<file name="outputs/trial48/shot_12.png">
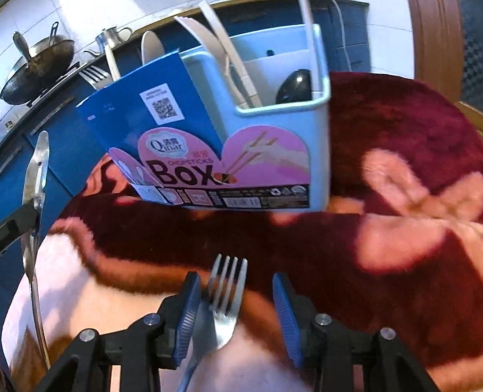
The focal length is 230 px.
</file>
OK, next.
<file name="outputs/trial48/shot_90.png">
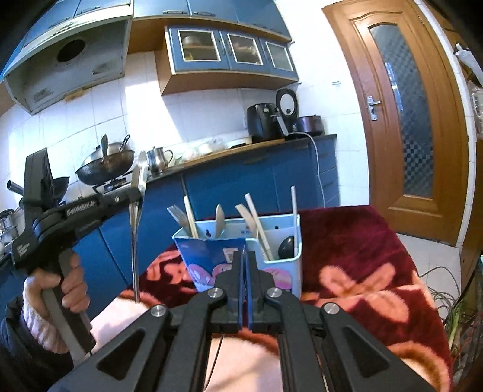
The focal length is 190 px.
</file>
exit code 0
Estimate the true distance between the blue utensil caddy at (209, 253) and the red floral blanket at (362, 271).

I'd say 0.251 metres.

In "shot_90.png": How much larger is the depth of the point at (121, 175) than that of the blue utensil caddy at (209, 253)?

I'd say 0.519 metres.

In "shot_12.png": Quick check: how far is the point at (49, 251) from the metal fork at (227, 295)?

My estimate is 0.267 metres.

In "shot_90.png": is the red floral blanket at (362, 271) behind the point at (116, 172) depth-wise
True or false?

False.

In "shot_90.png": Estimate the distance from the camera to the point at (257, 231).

0.267 metres from the camera.

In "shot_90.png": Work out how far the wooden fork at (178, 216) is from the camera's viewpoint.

That's 0.312 metres.

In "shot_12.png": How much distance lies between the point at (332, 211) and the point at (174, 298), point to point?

Looks like 0.130 metres.

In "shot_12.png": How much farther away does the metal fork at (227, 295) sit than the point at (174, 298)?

Roughly 0.027 metres.

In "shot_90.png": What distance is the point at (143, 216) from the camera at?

Its depth is about 0.622 metres.

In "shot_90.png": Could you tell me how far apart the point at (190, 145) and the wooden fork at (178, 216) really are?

Around 1.001 metres.

